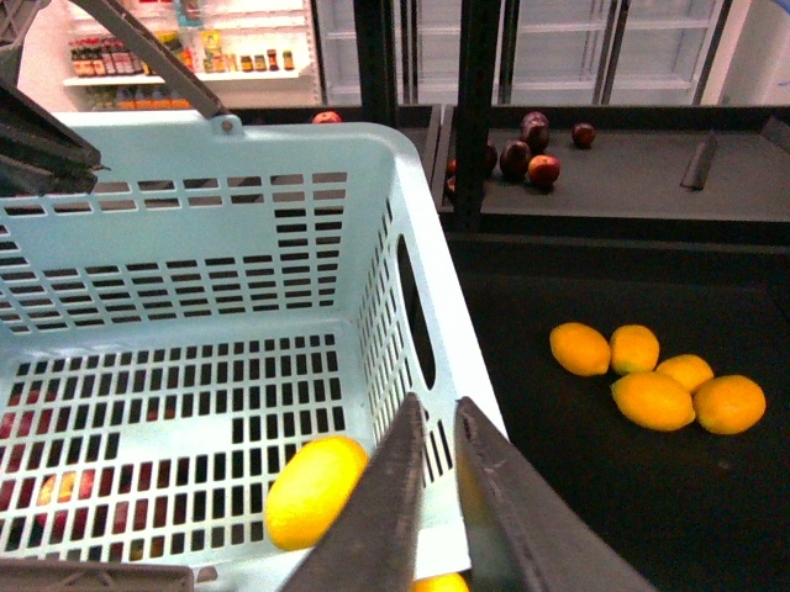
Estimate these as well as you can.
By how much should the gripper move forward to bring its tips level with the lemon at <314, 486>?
143 millimetres
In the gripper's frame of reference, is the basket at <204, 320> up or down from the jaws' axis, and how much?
down by 165 millimetres
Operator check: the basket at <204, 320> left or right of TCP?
left
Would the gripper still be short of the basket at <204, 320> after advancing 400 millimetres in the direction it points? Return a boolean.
false
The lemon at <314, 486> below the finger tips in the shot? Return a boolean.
true
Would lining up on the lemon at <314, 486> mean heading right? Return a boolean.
false
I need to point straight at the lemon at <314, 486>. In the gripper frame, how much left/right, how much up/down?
left by 62 millimetres, down by 198 millimetres
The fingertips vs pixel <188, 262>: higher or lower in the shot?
lower
